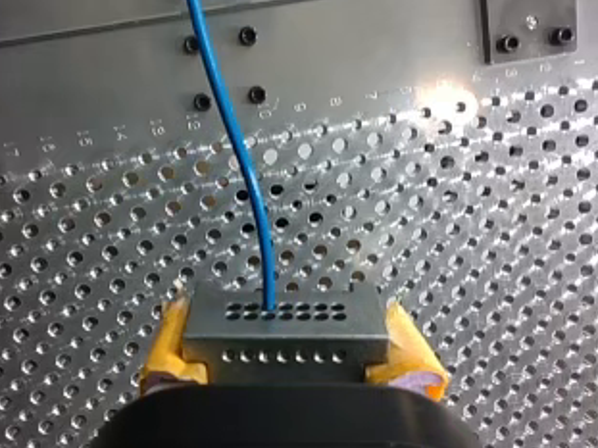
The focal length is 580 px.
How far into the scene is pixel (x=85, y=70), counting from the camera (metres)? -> Approx. 0.309 m
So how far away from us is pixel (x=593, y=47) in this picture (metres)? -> Approx. 0.337 m
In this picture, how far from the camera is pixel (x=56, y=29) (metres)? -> Approx. 0.304 m
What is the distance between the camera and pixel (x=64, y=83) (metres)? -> Approx. 0.309 m
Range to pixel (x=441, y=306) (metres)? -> Approx. 0.357 m
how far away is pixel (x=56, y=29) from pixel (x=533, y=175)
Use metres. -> Approx. 0.278 m
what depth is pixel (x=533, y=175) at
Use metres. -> Approx. 0.347 m
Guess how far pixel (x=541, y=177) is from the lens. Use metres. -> Approx. 0.348 m
